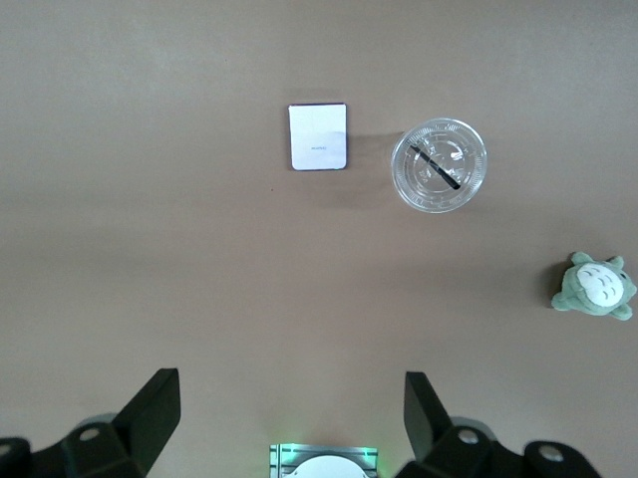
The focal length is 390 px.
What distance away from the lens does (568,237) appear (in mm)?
570

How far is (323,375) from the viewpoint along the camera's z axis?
0.649 meters

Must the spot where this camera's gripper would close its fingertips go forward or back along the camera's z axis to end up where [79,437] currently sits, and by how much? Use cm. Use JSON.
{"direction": "back", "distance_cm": 6.1}

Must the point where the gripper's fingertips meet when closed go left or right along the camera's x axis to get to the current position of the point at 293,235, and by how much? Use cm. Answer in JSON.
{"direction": "left", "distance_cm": 3.1}

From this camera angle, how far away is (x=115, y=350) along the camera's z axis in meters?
0.636

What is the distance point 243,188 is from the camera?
552 mm

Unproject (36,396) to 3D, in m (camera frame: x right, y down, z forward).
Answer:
(-0.497, 0.273, 0.667)

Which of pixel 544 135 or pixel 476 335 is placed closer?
pixel 544 135

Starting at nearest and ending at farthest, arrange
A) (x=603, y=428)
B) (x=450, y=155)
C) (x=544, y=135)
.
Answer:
(x=450, y=155) < (x=544, y=135) < (x=603, y=428)

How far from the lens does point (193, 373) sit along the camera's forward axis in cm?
64.9

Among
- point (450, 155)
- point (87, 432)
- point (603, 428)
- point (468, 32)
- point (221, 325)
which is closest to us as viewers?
point (87, 432)

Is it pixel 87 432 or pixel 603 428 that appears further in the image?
pixel 603 428

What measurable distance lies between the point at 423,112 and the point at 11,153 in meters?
0.576

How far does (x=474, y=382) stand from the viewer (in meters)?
0.650

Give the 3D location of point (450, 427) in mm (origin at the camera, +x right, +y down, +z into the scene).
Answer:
(37, 55, 112)

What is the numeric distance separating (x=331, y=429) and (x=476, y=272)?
0.374 metres

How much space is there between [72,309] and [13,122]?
0.941ft

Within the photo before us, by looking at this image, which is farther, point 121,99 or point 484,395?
point 484,395

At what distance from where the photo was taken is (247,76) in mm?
506

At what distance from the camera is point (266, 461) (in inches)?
27.87

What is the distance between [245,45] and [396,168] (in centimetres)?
26.4

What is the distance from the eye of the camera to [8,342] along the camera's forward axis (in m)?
0.632

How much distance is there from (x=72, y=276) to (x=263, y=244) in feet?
1.005

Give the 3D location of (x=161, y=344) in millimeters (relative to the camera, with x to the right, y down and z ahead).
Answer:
(-262, 171, 632)

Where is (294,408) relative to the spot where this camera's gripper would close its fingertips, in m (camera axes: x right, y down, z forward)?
(-0.036, 0.234, 0.507)

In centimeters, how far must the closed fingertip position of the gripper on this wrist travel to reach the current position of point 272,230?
41.8

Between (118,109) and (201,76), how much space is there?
4.92 inches
